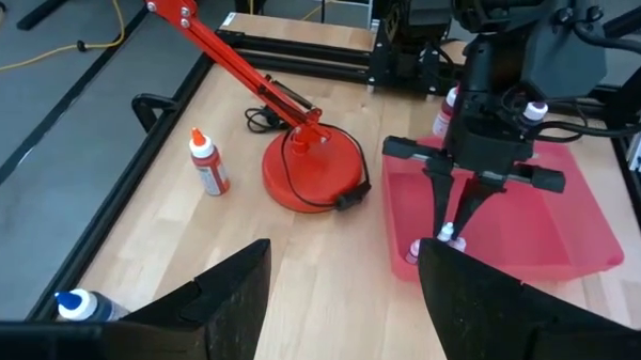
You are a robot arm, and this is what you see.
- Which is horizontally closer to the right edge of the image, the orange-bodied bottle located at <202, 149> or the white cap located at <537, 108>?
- the white cap
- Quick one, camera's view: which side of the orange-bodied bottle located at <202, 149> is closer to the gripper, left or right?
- right
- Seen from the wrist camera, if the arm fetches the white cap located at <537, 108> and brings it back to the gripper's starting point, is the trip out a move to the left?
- no
